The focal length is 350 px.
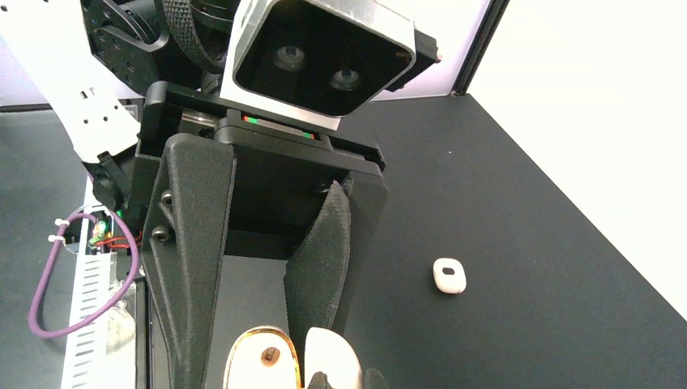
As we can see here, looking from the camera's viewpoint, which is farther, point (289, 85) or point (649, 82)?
point (649, 82)

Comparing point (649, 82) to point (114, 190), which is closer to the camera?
point (114, 190)

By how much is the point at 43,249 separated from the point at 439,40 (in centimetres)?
84.0

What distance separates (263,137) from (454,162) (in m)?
0.650

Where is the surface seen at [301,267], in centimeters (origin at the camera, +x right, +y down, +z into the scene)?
(-1.6, 3.0, 14.4)

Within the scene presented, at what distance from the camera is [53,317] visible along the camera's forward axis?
41.0 centimetres

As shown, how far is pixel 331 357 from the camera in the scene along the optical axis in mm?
105

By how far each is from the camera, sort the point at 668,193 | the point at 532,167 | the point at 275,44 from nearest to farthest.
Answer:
1. the point at 275,44
2. the point at 668,193
3. the point at 532,167

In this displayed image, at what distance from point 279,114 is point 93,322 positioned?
42.7cm

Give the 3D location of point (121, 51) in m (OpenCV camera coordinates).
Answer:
(-0.131, -0.087, 0.209)

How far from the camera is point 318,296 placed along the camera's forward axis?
13.0cm

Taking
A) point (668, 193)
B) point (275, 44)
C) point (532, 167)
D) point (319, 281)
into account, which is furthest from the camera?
point (532, 167)

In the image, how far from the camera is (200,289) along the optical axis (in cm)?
10.2

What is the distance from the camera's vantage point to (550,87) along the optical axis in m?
0.717

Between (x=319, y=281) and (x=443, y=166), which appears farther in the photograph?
(x=443, y=166)

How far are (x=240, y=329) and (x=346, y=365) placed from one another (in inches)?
14.77

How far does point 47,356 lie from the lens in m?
0.383

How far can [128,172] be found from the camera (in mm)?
395

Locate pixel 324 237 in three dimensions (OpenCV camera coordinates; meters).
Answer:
(-0.006, 0.016, 0.137)

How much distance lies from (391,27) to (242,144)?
0.059m

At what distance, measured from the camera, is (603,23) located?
1.993 ft

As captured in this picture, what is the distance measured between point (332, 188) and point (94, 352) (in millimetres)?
413

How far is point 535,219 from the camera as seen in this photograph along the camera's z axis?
0.645m
